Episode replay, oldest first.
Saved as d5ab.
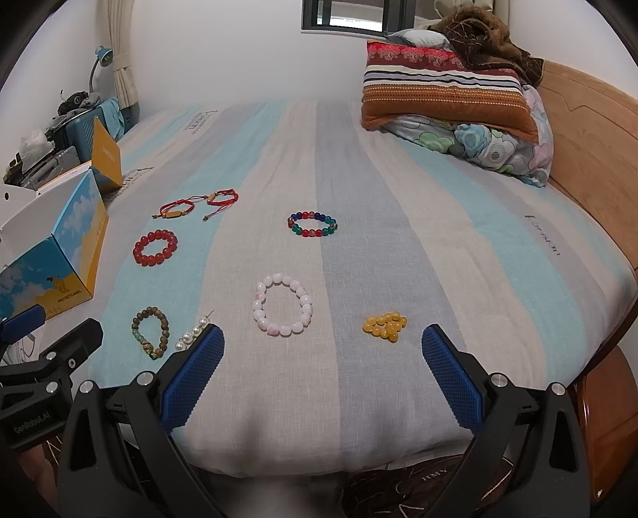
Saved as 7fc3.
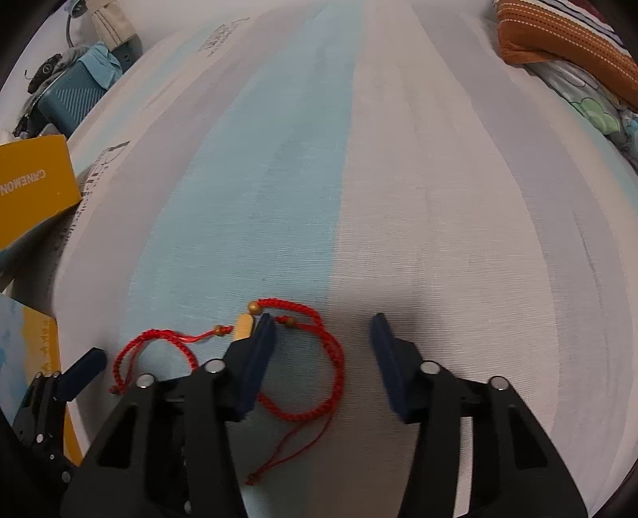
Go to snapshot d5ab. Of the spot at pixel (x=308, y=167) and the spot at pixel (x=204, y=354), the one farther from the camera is the spot at pixel (x=308, y=167).
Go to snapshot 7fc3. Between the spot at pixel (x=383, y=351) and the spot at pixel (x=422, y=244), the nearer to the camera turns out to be the spot at pixel (x=383, y=351).
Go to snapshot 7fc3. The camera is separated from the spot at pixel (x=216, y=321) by 12.4 centimetres.
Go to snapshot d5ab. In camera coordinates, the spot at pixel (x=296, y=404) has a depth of 18.4 centimetres.
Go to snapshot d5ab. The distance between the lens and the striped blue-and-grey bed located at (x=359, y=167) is 54.5 centimetres.
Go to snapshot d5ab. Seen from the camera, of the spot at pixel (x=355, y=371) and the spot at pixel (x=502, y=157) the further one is the spot at pixel (x=502, y=157).
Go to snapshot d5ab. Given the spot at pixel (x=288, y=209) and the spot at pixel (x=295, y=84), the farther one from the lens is the spot at pixel (x=295, y=84).
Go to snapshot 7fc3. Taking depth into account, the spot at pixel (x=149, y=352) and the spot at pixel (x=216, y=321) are 5.6 centimetres apart.
